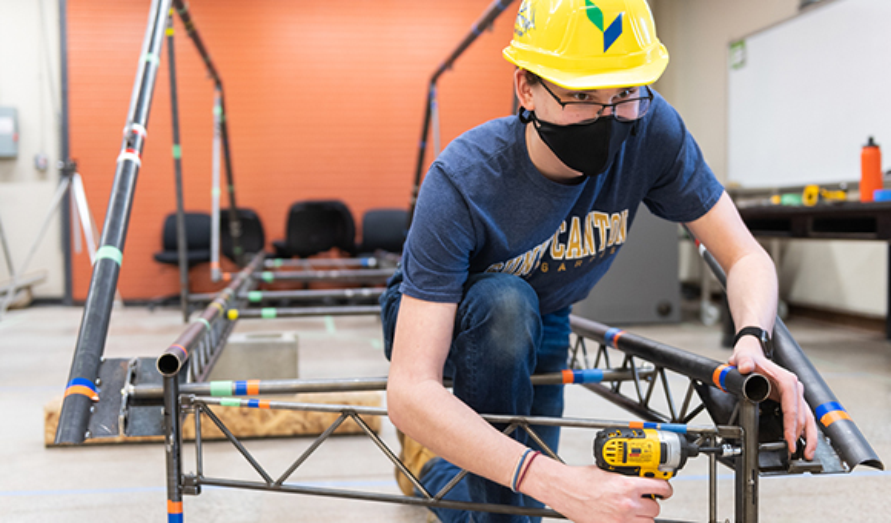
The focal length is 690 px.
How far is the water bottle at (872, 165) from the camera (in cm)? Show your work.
Opposite edges: (871, 136), (871, 201)
Real size ≈ 31.4 cm
Size in the image = 201 - 136 = 65 px
Depth = focal length × real size / size in the image = 690 × 31.4 / 65 = 333.3 cm
